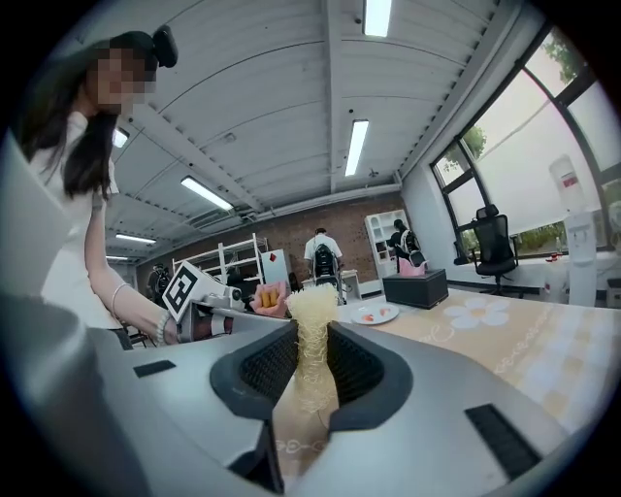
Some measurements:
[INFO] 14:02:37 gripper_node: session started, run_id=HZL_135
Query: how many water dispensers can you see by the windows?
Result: There's one water dispenser by the windows.
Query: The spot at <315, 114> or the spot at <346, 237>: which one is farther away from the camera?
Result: the spot at <346, 237>
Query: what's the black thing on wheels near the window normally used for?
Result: sitting on at a desk
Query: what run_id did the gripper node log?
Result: The logged run_id is HZL_135.
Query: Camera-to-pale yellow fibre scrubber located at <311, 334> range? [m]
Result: roughly 0.10 m
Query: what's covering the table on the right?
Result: a tan tablecloth with a white flower and checks
